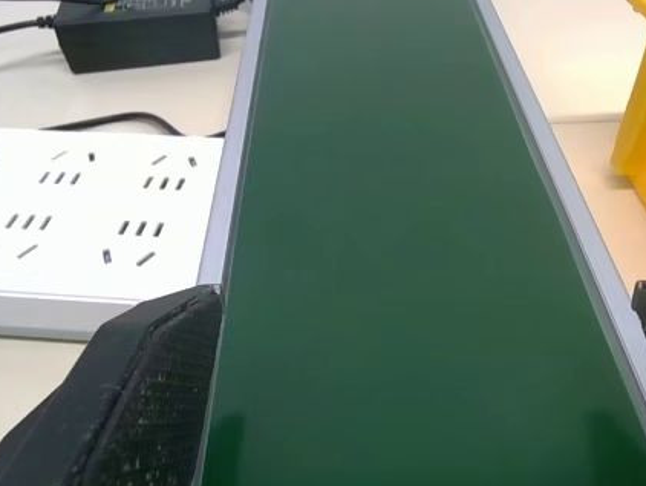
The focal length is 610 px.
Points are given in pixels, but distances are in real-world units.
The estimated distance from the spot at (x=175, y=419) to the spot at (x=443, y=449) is five centimetres.
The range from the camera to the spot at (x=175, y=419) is eight centimetres.
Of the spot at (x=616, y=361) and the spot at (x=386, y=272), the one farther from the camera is the spot at (x=386, y=272).
